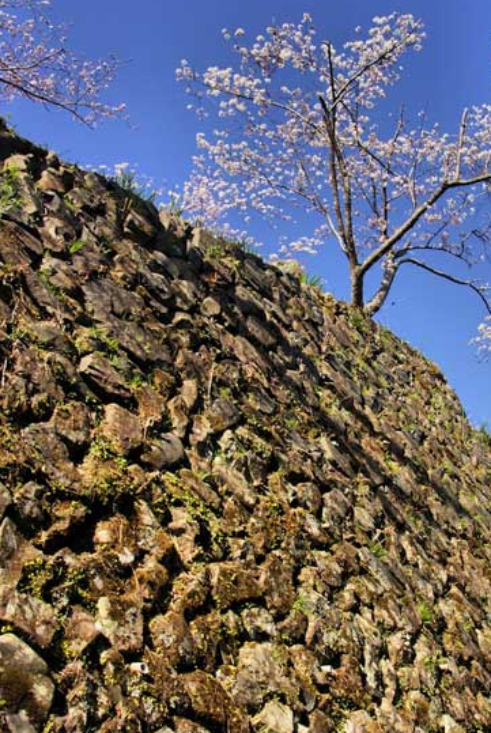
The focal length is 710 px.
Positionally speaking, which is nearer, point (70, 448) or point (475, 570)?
point (70, 448)

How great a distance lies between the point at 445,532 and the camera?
8368 millimetres

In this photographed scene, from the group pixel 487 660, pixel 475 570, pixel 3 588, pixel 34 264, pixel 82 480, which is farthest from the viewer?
pixel 475 570

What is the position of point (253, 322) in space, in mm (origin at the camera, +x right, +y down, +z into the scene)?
(90, -443, 7469)

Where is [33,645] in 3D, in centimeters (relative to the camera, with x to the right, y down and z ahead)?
(-95, 125, 318)

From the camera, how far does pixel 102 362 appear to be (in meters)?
5.00

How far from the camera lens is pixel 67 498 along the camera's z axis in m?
3.93

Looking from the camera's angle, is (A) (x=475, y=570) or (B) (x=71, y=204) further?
(A) (x=475, y=570)

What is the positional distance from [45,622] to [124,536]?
83 cm

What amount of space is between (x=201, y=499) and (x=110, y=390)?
963mm

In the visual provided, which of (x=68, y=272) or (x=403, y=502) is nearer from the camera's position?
(x=68, y=272)

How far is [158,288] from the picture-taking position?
6.30 metres

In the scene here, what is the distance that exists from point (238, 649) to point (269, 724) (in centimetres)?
46

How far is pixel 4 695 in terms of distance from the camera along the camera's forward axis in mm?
2889

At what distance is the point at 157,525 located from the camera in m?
4.29

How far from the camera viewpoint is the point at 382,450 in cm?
840

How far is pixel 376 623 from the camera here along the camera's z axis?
5532mm

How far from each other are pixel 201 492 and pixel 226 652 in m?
1.18

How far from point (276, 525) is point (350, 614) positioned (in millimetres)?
891

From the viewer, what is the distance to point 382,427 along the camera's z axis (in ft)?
29.3

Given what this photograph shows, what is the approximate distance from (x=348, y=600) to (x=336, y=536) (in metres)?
0.72

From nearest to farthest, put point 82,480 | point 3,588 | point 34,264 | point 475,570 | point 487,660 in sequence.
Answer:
point 3,588
point 82,480
point 34,264
point 487,660
point 475,570

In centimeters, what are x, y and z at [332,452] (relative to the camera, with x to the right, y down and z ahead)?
(88, 86, 707)
